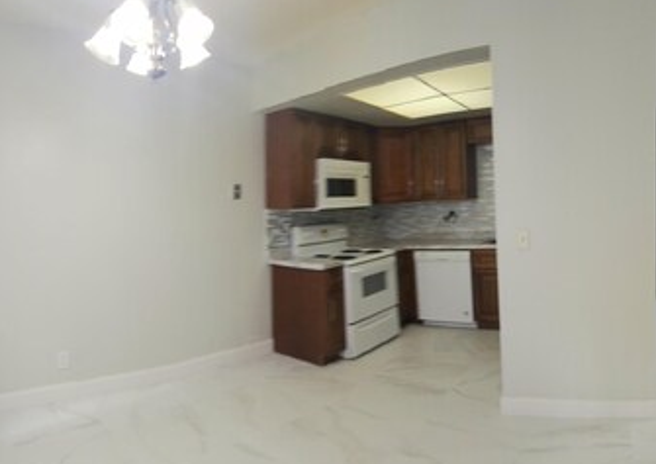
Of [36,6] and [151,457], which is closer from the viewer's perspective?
[151,457]

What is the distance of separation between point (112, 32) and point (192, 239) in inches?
89.1

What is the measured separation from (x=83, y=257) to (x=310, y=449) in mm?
2066

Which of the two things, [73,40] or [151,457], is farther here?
[73,40]

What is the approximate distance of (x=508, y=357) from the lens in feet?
9.04

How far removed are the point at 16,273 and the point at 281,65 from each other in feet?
7.65

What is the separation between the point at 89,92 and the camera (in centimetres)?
349

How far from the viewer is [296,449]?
2.53 meters

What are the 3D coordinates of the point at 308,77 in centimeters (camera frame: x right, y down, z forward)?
(-12, -110, 363)

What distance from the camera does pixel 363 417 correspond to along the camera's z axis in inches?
112

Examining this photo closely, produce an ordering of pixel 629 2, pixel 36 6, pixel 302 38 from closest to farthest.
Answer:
pixel 629 2 → pixel 36 6 → pixel 302 38

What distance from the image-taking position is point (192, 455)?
2539 millimetres

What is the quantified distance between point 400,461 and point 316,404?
0.88 m

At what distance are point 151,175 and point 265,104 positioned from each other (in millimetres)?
1070

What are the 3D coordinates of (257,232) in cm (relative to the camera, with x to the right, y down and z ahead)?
(-58, 2, 427)

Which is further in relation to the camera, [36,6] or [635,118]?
[36,6]

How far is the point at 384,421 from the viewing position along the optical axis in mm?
2785

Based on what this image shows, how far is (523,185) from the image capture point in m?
2.68

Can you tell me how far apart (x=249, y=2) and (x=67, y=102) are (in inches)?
56.1

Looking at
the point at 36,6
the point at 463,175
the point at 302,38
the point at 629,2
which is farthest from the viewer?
the point at 463,175

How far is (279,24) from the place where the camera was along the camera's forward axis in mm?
3287

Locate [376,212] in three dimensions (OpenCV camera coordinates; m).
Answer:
(0.61, -0.21, 5.83)

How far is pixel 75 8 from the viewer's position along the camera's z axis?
9.97 feet
